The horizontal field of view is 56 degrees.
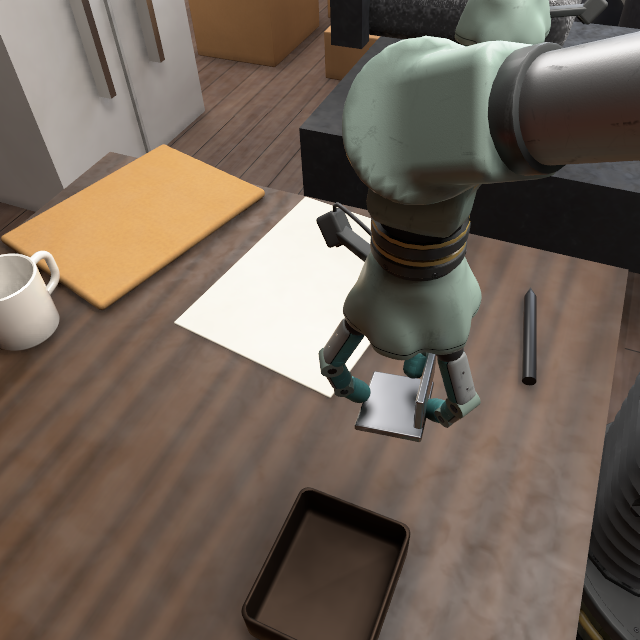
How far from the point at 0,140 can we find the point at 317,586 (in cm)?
201.7

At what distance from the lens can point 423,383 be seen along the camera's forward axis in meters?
0.469

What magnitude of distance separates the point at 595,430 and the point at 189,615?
456 millimetres

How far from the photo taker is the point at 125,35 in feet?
7.045

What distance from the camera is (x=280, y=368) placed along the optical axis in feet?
2.396

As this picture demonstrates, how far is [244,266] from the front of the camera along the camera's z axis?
861 millimetres

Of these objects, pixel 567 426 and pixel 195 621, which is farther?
pixel 567 426

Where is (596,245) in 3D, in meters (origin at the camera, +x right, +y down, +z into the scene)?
(0.677, -0.182, 1.481)

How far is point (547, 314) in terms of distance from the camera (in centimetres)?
78.0

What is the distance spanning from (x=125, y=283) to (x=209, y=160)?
5.657 ft

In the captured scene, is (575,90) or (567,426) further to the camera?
(567,426)

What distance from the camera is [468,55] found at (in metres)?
0.261

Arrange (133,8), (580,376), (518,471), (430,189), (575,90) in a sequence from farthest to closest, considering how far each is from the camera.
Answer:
(133,8)
(580,376)
(518,471)
(430,189)
(575,90)

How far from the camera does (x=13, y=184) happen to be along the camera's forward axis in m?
2.181

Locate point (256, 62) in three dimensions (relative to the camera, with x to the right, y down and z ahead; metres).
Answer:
(-0.317, -1.286, 3.022)

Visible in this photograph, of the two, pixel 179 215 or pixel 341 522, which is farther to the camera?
pixel 179 215

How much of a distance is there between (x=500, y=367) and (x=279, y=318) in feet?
0.926

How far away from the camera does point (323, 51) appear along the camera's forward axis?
3111mm

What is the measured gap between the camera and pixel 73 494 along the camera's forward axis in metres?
0.631

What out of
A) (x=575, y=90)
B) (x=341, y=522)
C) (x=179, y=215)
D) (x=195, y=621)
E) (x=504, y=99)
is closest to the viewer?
(x=575, y=90)

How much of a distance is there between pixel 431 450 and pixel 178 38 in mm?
2281

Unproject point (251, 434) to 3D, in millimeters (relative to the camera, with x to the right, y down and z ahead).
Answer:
(-76, 127, 673)

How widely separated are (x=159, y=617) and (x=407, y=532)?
236 mm
